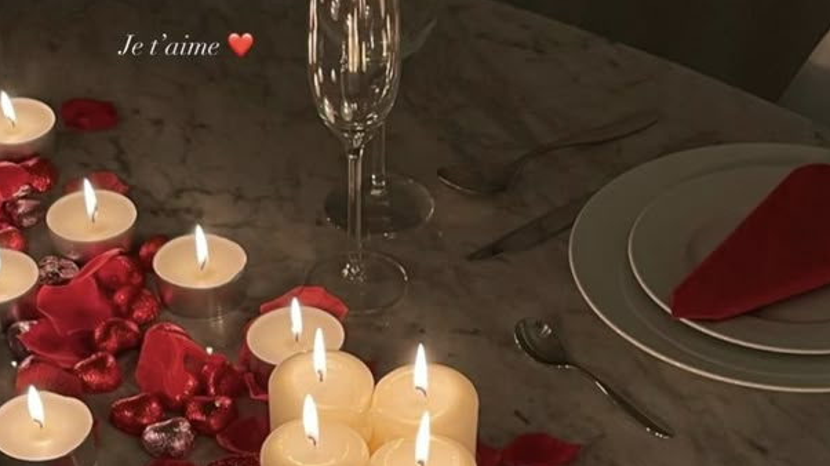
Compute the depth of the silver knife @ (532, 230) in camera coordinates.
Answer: 1.35m
